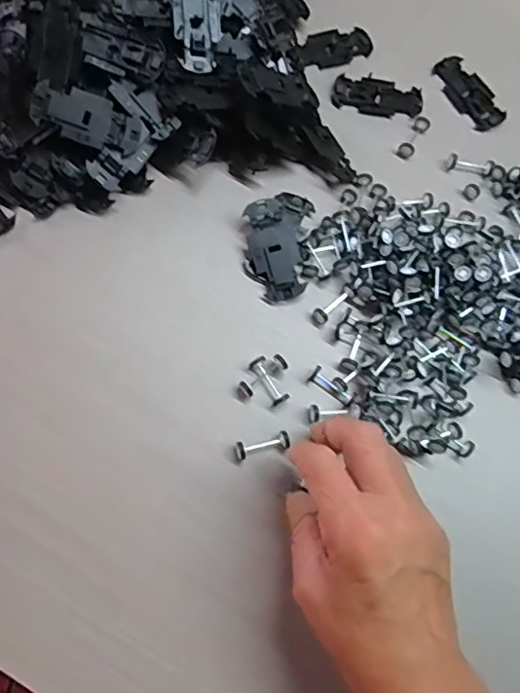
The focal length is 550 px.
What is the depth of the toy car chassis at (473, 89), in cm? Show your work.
Endpoints: (439, 60), (498, 126)
Real size ≈ 6.6 cm
Apparent size = sqrt((498 - 439)^2 + (126 - 60)^2) = 89 px
Depth = focal length * real size / apparent size = 550 * 6.6 / 89 = 40.8 cm
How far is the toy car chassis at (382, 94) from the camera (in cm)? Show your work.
Endpoints: (331, 88), (422, 107)
Real size ≈ 6.8 cm
Apparent size = sqrt((422 - 331)^2 + (107 - 88)^2) = 93 px
Depth = focal length * real size / apparent size = 550 * 6.8 / 93 = 40.2 cm
